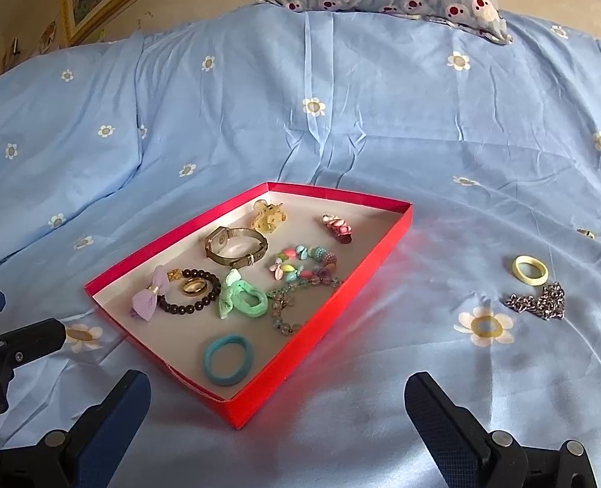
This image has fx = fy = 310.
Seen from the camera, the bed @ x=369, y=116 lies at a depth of 56.6 centimetres.
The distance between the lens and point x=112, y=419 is 6.5 centimetres.
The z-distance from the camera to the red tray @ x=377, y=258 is 25.8 centimetres.
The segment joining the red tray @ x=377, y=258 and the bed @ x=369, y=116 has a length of 41.4 centimetres.
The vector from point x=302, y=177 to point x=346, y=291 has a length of 37.6 centimetres.
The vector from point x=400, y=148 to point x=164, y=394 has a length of 53.1 centimetres.
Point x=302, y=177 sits 55.8 centimetres from the camera.
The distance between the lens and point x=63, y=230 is 54.3 centimetres.
